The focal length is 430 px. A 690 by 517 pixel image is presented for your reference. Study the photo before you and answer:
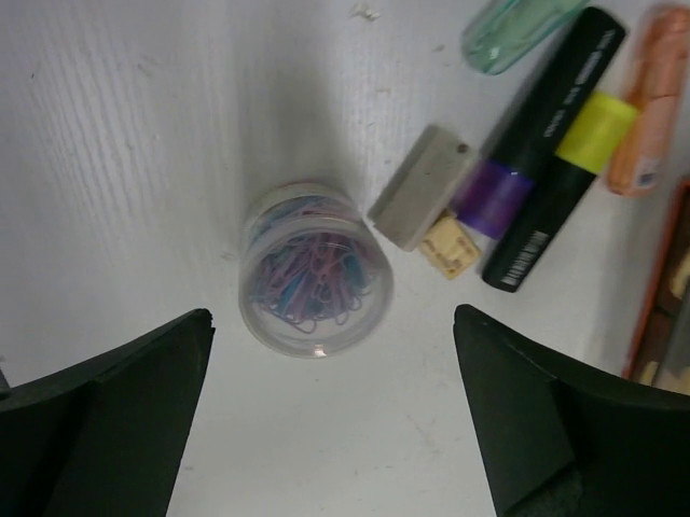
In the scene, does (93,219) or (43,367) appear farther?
(43,367)

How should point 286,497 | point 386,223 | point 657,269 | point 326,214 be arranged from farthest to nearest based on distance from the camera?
point 286,497 → point 657,269 → point 386,223 → point 326,214

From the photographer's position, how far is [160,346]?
10.8cm

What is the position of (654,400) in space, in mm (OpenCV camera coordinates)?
(47, 21, 65)

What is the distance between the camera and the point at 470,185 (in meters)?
0.21

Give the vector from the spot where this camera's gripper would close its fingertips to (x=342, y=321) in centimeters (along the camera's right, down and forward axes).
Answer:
(0.3, 0.5, 2.1)

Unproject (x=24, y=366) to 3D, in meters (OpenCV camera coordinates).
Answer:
(-0.163, 0.053, 0.212)

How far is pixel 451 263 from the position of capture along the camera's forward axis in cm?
21.6

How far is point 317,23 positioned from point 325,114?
3.5 centimetres

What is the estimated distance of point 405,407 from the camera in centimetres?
27.7

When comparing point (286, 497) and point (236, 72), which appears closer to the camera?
point (236, 72)

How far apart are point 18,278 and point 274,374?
0.13 m

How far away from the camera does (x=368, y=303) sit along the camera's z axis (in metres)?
0.17

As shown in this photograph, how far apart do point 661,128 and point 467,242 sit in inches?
4.15

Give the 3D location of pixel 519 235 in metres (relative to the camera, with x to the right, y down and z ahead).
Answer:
(0.087, -0.013, 0.216)

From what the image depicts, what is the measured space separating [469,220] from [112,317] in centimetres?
18.1

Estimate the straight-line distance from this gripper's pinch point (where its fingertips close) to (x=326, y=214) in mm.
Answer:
41

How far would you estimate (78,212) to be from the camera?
0.18 meters

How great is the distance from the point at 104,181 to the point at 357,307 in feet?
0.39

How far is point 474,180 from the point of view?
20.4cm

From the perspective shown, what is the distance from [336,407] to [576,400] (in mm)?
211

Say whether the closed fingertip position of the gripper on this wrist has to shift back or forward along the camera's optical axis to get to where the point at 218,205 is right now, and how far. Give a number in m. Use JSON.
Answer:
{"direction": "forward", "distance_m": 0.043}

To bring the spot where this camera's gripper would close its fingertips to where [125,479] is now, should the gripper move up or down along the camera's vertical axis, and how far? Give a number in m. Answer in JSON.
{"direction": "down", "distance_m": 0.028}

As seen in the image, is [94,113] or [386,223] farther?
[386,223]

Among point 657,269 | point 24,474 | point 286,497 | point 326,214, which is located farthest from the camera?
point 286,497

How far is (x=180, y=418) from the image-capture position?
0.396 feet

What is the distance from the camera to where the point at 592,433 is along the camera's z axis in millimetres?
65
